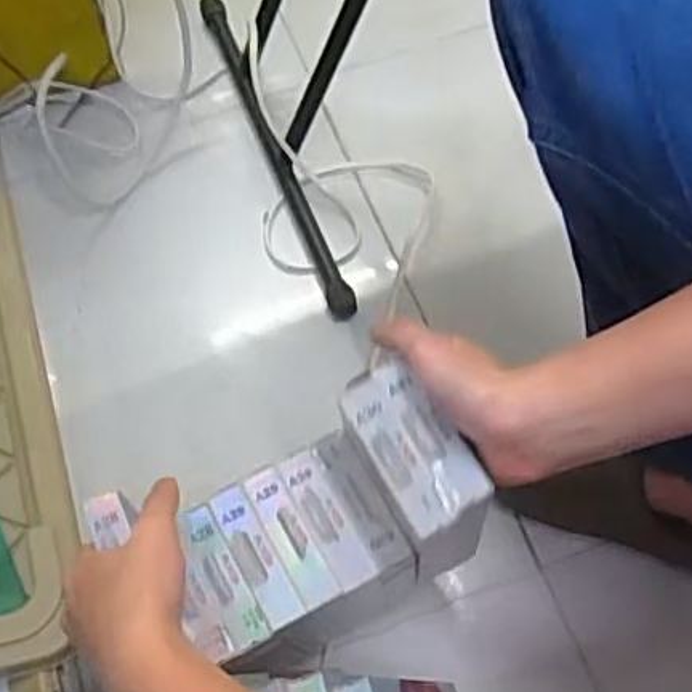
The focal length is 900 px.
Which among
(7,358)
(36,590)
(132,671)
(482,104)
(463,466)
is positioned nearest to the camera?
(132,671)

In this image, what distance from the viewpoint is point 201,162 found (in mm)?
1020

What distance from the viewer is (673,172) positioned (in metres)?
0.485

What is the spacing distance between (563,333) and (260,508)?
445 millimetres

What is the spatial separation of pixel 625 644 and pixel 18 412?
0.552 meters

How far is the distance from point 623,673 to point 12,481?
0.533 m

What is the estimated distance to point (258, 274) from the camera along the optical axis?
3.192 feet

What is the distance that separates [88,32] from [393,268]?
0.417m

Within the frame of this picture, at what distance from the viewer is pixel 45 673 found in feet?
2.162

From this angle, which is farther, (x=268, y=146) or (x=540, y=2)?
(x=268, y=146)

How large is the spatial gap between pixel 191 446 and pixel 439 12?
0.623 metres

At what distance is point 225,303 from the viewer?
3.153 ft

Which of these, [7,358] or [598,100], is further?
[7,358]

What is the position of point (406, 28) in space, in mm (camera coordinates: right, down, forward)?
(69, -362, 1126)

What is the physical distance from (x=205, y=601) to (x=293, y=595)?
5.8 cm

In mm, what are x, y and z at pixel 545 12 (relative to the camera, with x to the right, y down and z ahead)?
(100, -163, 484)

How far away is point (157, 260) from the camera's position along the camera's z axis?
0.971 meters

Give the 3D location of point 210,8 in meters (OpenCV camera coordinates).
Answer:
(-0.156, -0.377, 1.107)

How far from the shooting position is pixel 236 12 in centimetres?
111.5

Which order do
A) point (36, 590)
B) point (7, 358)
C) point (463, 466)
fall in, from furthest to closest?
point (7, 358) > point (36, 590) > point (463, 466)

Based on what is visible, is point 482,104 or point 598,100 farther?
point 482,104

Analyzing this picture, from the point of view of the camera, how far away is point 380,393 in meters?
0.541

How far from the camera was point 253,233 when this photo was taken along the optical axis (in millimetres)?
989
